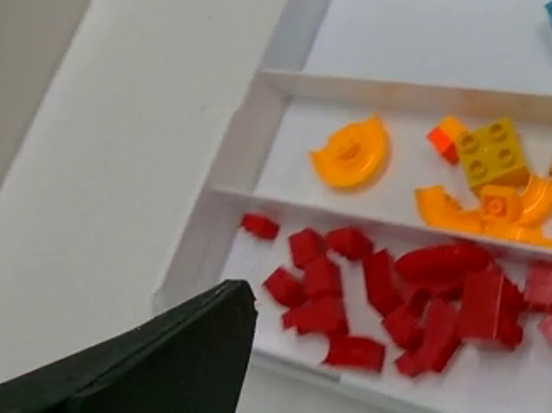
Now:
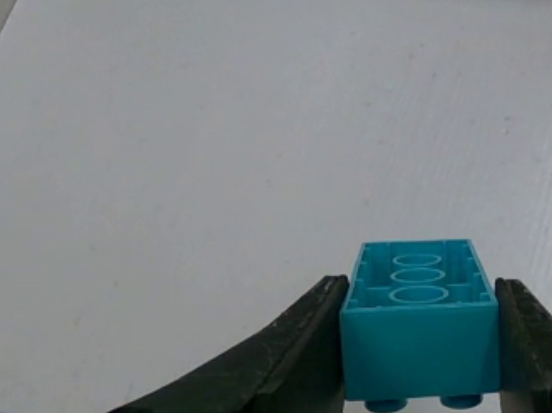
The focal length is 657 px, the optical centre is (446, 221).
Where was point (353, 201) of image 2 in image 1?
out of view
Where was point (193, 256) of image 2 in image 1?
out of view
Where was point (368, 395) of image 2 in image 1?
moved
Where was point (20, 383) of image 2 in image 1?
out of view
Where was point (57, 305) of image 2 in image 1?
out of view
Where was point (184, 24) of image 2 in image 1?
out of view
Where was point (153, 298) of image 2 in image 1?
out of view
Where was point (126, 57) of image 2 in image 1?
out of view
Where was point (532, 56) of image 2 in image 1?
out of view
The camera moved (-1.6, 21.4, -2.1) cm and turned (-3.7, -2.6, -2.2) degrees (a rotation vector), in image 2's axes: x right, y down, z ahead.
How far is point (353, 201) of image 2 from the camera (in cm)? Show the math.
Same point in image 1: out of view, so can't triangulate
Depth by eye ~ 34.0 cm
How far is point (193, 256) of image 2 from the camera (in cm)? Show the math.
Same point in image 1: out of view, so can't triangulate
Depth by eye ~ 36.7 cm
